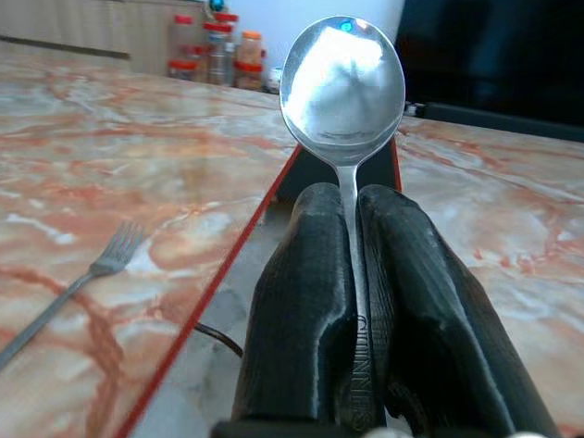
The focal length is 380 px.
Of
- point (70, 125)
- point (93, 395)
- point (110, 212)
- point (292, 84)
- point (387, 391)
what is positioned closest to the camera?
point (387, 391)

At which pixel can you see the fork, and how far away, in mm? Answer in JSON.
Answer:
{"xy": [59, 297], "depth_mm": 245}

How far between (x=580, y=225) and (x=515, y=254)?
0.153 metres

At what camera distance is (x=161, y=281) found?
0.272 m

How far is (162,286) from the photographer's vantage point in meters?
0.267

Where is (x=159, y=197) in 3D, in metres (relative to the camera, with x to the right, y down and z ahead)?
(-0.137, -0.022, 0.386)

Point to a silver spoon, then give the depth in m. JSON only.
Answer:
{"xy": [343, 76], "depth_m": 0.121}

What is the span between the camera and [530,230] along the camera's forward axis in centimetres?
42.4

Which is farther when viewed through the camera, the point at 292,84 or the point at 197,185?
the point at 197,185

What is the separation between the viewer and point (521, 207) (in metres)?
0.481

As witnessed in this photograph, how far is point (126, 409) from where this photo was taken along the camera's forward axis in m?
0.186

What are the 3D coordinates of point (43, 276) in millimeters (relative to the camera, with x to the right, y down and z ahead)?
(-174, 40, 261)

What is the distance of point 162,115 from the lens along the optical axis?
0.654m

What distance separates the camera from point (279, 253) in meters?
0.069

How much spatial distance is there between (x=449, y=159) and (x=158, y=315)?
1.821 feet

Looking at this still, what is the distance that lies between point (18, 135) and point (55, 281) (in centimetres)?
34.1

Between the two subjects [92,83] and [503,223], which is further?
[92,83]

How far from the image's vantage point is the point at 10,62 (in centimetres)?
88.6

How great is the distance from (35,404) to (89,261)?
0.118 meters
